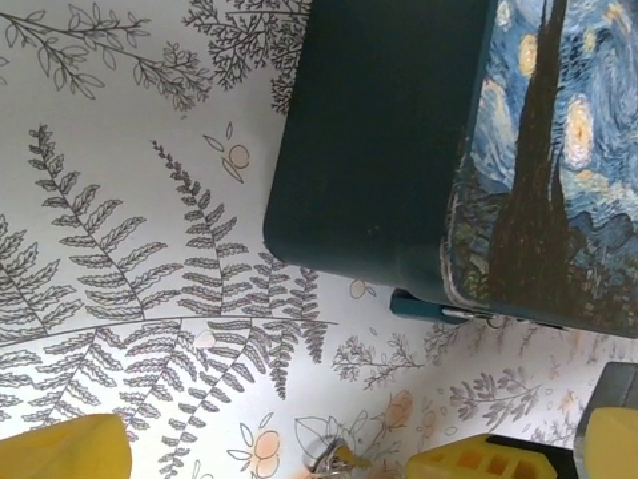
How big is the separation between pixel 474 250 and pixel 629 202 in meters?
0.113

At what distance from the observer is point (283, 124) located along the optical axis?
17.6cm

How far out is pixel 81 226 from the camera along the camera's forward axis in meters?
0.136

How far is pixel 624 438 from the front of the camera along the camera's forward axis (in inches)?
3.10

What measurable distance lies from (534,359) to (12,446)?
30.6 centimetres

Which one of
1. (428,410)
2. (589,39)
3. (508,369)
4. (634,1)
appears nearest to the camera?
(589,39)

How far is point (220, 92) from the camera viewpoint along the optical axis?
0.159m

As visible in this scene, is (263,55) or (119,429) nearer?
(119,429)

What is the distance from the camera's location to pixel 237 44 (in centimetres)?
16.2

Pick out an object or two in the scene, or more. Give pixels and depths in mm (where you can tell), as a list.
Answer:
- keys [328, 470]: 204 mm
- blue swirl-painted tin [557, 124]: 149 mm
- padlock [444, 310]

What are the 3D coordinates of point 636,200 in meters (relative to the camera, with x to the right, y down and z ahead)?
(0.129, -0.016, 0.202)

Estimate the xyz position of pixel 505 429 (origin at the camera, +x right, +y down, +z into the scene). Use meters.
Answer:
(0.112, 0.113, 0.302)

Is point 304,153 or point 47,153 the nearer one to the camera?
point 47,153

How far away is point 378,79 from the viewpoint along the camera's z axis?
0.144 m

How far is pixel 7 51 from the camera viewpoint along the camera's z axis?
12.2 centimetres

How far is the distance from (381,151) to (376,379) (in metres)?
0.117

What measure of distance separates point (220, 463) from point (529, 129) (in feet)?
0.460

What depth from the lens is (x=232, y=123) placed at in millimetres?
163
